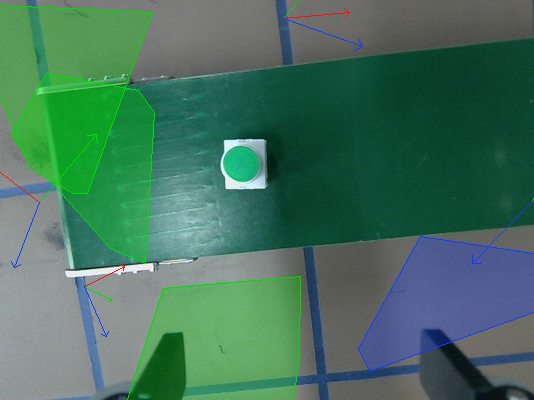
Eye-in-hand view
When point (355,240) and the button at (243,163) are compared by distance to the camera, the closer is the button at (243,163).
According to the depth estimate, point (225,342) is 41.0 centimeters from the camera.
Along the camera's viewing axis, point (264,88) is 32.0 centimeters out.
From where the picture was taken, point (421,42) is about 37.3 centimeters away.
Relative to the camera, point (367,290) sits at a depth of 40.0 centimeters.
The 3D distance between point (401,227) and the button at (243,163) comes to 14.8 centimeters.
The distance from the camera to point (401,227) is 33.3 centimeters.
